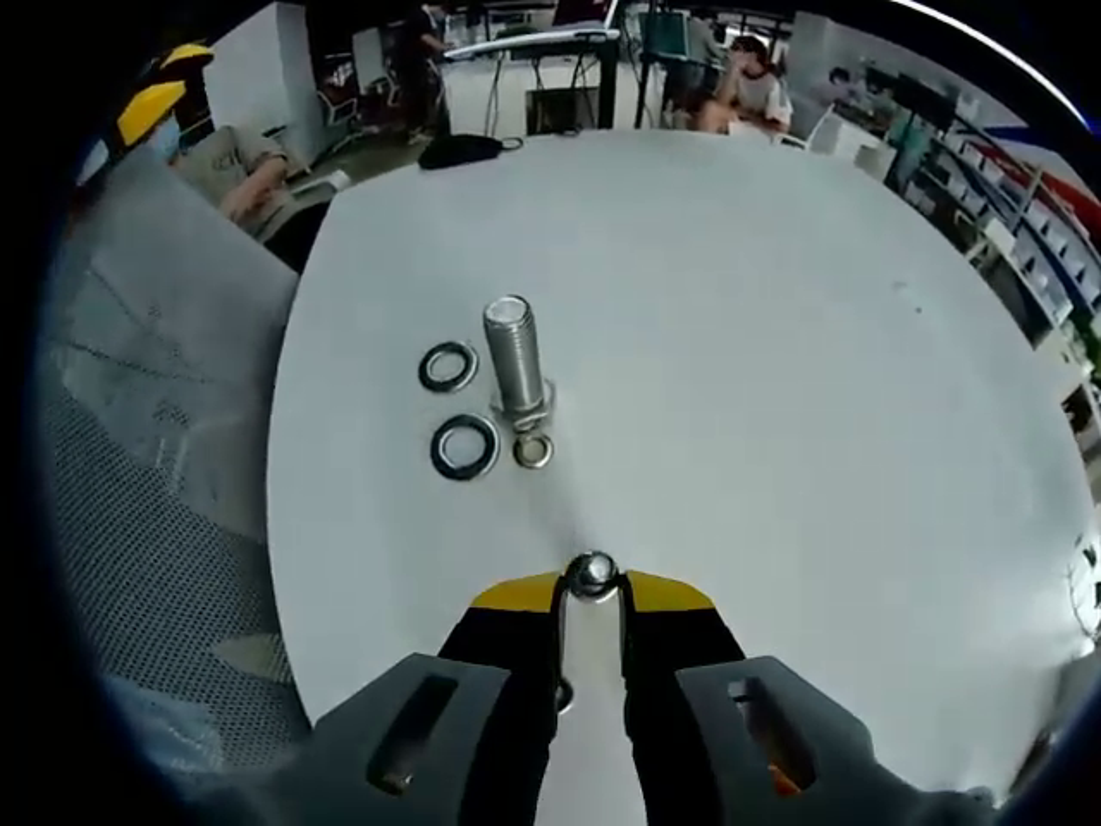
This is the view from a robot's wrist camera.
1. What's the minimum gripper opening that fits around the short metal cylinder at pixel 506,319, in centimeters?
Maybe 1.8 cm.
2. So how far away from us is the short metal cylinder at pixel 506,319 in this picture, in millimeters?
Roughly 126 mm.
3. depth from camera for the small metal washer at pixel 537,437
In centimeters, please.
Around 17.7 cm.
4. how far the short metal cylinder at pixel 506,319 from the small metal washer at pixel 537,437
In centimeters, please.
Best guess: 6.8 cm.
